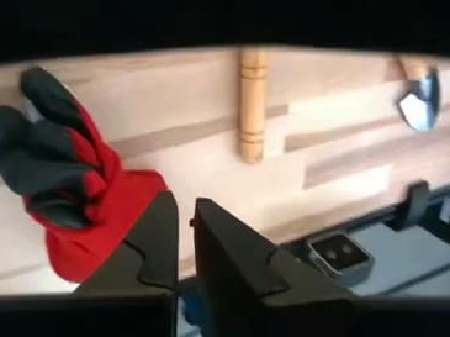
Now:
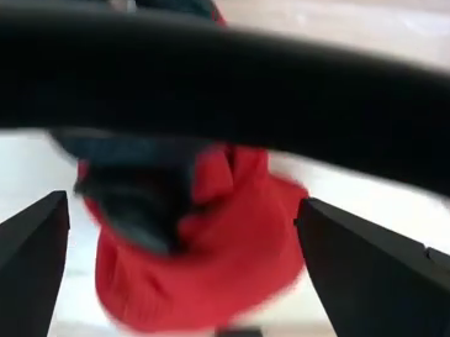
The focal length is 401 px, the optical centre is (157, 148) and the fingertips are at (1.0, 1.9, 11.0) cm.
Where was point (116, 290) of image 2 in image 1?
[63, 260]
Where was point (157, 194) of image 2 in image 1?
[71, 198]
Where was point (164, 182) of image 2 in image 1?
[72, 191]
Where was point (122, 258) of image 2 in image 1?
[61, 240]
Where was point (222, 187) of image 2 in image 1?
[100, 187]
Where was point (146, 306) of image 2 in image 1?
[81, 261]
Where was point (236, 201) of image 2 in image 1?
[110, 191]
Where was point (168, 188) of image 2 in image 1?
[75, 194]
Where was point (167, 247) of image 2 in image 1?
[82, 224]
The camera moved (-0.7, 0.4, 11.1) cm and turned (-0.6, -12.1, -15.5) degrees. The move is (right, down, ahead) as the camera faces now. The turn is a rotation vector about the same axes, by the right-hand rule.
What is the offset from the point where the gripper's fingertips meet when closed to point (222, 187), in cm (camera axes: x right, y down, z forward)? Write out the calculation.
In image 1: (100, 187)
Lens distortion: small
With the camera's turn undone = (100, 187) rotated by (0.6, 12.1, 15.5) degrees = (176, 177)
Shift in x = 176 − 222 = -46 px
Pixels from centre = 176 − 157 = 19 px
Depth = (focal length × move right − pixels from centre × move ahead) ÷ shift = (401 × (-0.7) − 19 × 11.1) ÷ (-46) = (-280.7 − 210.9) ÷ (-46) = -491.6 ÷ (-46) = 10.7 cm
Right of the camera = (x − centre x) × depth ÷ focal length = (222 − 157) × 10.7 ÷ 401 = 1.7 cm
Down from the camera = (y − centre y) × depth ÷ focal length = (187 − 148) × 10.7 ÷ 401 = 1.0 cm
Offset = (right, down, depth) − fingertips = (1.7, 1.0, 10.7) − (1.0, 1.9, 11.0) = (0.7, -0.9, -0.3) cm
Between the fingers? yes
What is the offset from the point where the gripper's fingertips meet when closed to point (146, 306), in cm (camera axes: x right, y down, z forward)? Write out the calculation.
In image 1: (81, 261)
Lens distortion: small
With the camera's turn undone = (81, 261) rotated by (0.6, 12.1, 15.5) degrees = (140, 241)
Shift in y = 241 − 306 = -65 px
Pixels from centre = 241 − 148 = 93 px
Depth = (focal length × move down − pixels from centre × move ahead) ÷ shift = (401 × 0.4 − 93 × 11.1) ÷ (-65) = (160.4 − 1032.3) ÷ (-65) = -871.9 ÷ (-65) = 13.4 cm
Right of the camera = (x − centre x) × depth ÷ focal length = (146 − 157) × 13.4 ÷ 401 = -0.4 cm
Down from the camera = (y − centre y) × depth ÷ focal length = (306 − 148) × 13.4 ÷ 401 = 5.3 cm
Offset = (right, down, depth) − fingertips = (-0.4, 5.3, 13.4) − (1.0, 1.9, 11.0) = (-1.4, 3.4, 2.4) cm
Between the fingers? no
